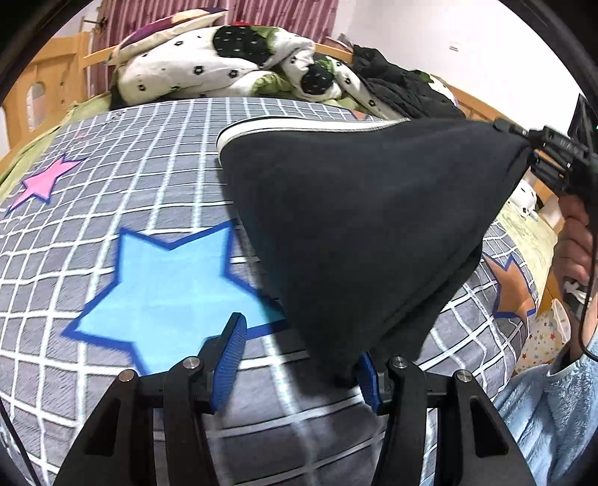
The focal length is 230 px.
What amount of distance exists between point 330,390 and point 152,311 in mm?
116

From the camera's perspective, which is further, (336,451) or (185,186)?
(185,186)

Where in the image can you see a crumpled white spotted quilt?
(179, 71)

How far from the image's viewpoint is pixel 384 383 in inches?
2.66

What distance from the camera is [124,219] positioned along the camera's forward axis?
0.166 metres

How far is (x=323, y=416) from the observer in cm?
10.2

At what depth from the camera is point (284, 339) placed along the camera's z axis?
0.429 feet

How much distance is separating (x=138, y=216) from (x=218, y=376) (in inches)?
6.73

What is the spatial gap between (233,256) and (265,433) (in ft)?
0.391

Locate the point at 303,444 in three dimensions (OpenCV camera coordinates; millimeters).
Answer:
(4, 94, 89)

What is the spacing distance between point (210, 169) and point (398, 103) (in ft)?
2.429

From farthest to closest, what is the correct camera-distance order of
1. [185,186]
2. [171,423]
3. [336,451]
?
[185,186]
[336,451]
[171,423]

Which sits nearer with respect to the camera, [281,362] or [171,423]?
[171,423]

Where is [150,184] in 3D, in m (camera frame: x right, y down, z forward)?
(-0.157, -0.082, 0.205)

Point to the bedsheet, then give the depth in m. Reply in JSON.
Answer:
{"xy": [111, 194], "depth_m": 0.186}

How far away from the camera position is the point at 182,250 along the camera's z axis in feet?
0.518

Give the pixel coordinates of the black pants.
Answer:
(358, 232)

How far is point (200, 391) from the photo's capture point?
6.3 centimetres

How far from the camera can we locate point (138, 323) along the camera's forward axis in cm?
11.2

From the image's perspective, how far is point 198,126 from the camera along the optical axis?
334 millimetres
